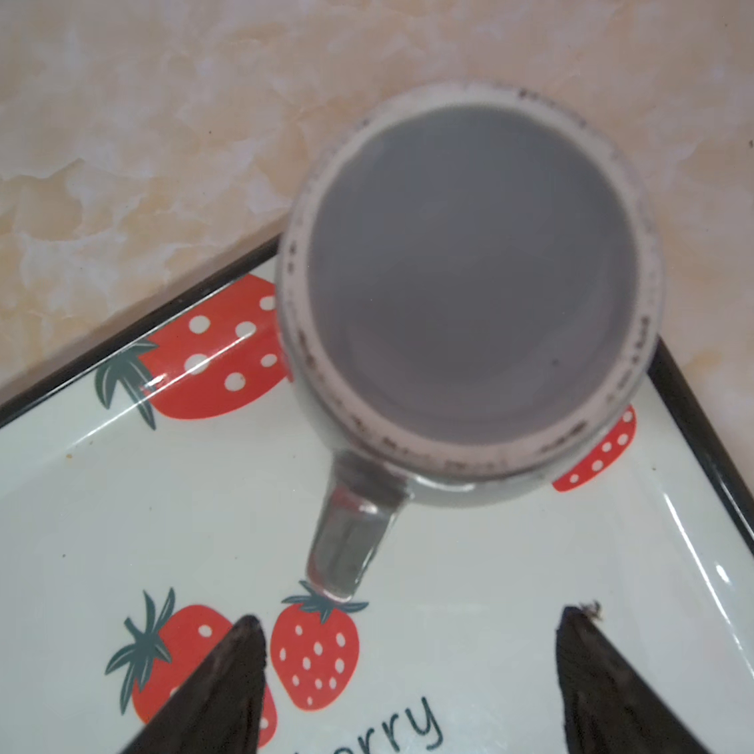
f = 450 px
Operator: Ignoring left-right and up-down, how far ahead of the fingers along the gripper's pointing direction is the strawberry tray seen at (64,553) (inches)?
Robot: Around 2.4 inches
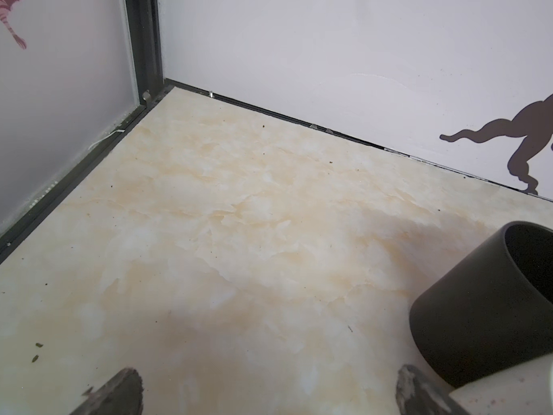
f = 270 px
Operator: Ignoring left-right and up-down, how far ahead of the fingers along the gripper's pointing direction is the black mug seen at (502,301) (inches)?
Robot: Around 2.3 inches
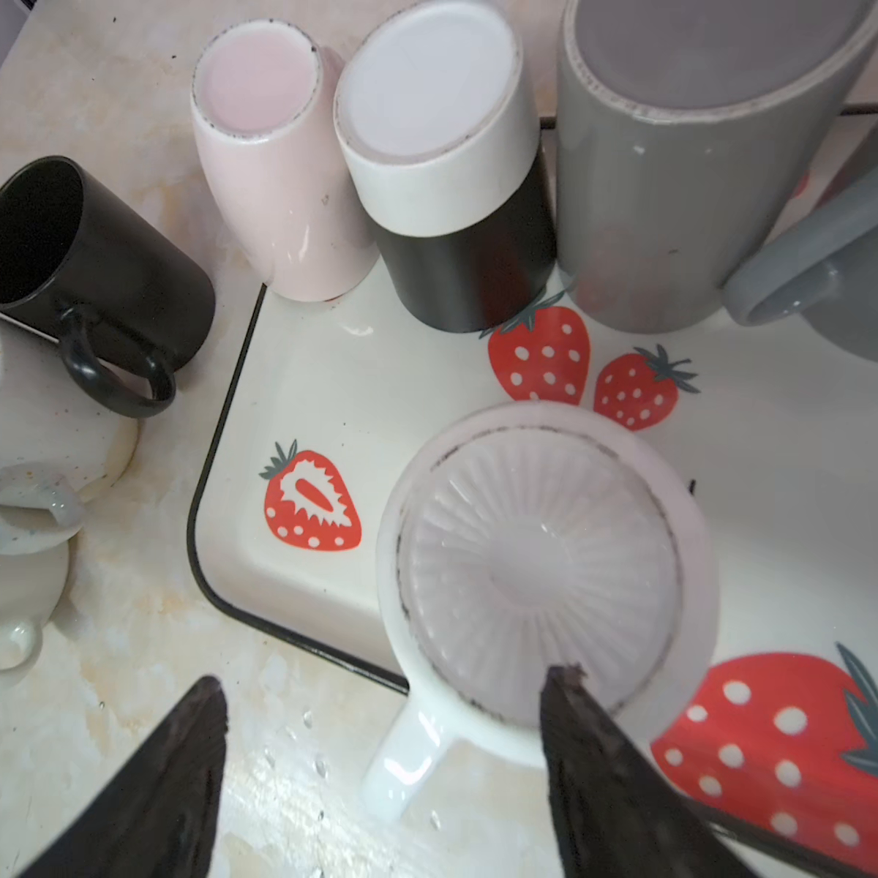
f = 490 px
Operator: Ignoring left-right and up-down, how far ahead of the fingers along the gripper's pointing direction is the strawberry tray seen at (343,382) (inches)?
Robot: Around 7.4 inches
